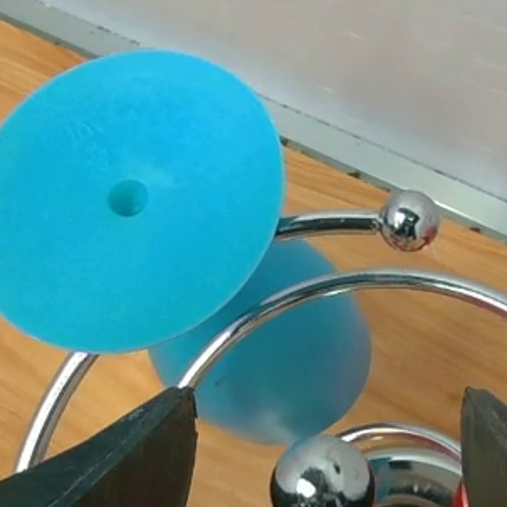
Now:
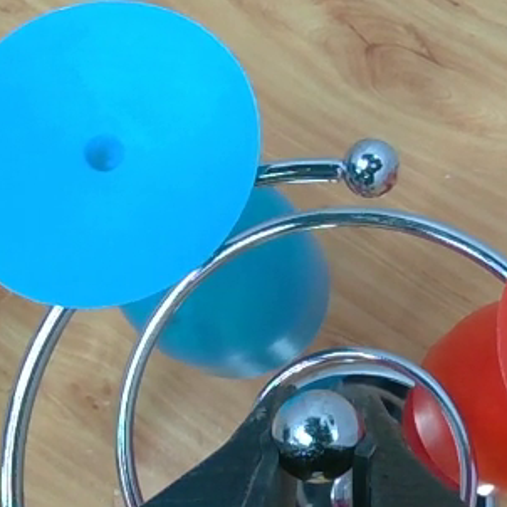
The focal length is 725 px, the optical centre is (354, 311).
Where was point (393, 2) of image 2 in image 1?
hidden
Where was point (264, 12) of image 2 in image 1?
hidden
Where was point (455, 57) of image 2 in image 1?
hidden
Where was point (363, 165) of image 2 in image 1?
moved
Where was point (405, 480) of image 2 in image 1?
on the gripper
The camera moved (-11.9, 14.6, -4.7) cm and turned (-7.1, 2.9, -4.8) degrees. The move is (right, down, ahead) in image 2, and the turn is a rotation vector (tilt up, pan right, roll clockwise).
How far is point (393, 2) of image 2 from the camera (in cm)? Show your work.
Match in image 1: hidden, so can't triangulate
Depth ≈ 47.3 cm
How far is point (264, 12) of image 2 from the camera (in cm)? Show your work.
Match in image 1: hidden, so can't triangulate
Depth ≈ 47.4 cm
